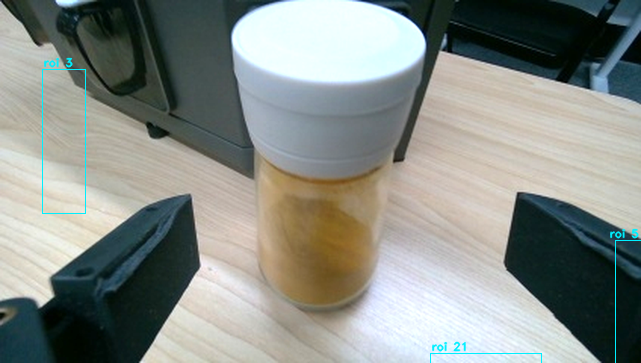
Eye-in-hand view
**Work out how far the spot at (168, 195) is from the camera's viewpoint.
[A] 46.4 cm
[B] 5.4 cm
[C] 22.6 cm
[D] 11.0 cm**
C

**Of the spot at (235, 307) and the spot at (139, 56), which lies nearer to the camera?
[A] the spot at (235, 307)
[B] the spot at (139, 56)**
A

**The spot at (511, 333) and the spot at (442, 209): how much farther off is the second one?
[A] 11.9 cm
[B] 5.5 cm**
B

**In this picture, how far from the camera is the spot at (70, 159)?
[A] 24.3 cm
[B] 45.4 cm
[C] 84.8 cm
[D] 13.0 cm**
A

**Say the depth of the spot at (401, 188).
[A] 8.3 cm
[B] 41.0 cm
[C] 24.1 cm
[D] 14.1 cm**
C

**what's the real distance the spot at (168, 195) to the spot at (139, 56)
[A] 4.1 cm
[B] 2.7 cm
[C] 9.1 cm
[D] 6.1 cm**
C

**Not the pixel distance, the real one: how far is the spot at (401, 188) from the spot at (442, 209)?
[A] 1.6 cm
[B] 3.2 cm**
B

